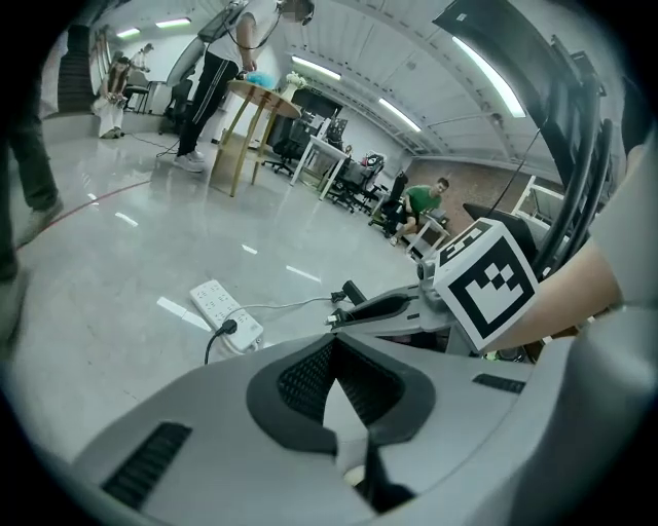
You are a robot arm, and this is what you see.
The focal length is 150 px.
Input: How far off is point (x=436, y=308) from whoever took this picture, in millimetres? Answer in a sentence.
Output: Relative to the camera, point (x=436, y=308) sits at a depth of 104 mm.
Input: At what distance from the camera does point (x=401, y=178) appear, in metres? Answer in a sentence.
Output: The range from the camera to point (x=401, y=178) is 2.487 m.
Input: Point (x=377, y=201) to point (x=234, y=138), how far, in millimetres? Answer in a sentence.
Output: As the crow flies, point (x=377, y=201) to point (x=234, y=138) is 3817 mm.
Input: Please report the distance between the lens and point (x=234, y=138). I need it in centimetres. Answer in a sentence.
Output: Point (x=234, y=138) lies at roughly 102.0 cm from the camera.
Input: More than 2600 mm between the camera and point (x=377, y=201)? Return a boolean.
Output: true
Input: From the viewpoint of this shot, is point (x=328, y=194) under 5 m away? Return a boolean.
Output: true
